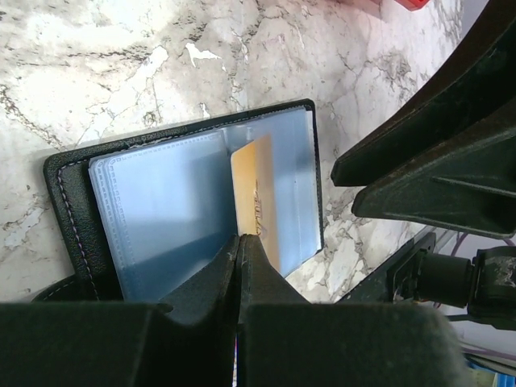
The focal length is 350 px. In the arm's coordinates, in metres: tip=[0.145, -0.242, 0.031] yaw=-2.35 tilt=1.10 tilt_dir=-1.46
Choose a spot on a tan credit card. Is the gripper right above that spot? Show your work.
Tan credit card: pixel (251, 159)
Where the gripper would land: (200, 233)
Error right in the image ≈ 0.016 m
Error up in the image ≈ 0.035 m
Image right, in the arm's axes = (cos(yaw), sin(yaw)) = (cos(-2.35), sin(-2.35)) = (-0.703, -0.711)
Image up, in the arm's axes = (-sin(yaw), cos(yaw)) = (0.711, -0.703)
Move = error right × image right + error up × image up = 0.016 × (-0.703, -0.711) + 0.035 × (0.711, -0.703) = (0.014, -0.036) m
New position = tip + move = (0.145, -0.242) + (0.014, -0.036) = (0.159, -0.278) m
Length of the move = √(0.014² + (-0.036)²) = 0.039 m
Lined up (within 0.02 m)? 0.039 ≥ 0.02, so no
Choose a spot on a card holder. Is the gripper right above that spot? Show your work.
Card holder: pixel (65, 167)
Where the gripper would land: (200, 233)
Error right in the image ≈ -0.062 m
Error up in the image ≈ 0.033 m
Image right, in the arm's axes = (cos(yaw), sin(yaw)) = (cos(-2.35), sin(-2.35)) = (-0.703, -0.711)
Image up, in the arm's axes = (-sin(yaw), cos(yaw)) = (0.711, -0.703)
Move = error right × image right + error up × image up = -0.062 × (-0.703, -0.711) + 0.033 × (0.711, -0.703) = (0.067, 0.021) m
New position = tip + move = (0.145, -0.242) + (0.067, 0.021) = (0.212, -0.221) m
Length of the move = √(0.067² + 0.021²) = 0.070 m
Lined up (within 0.02 m)? 0.070 ≥ 0.02, so no
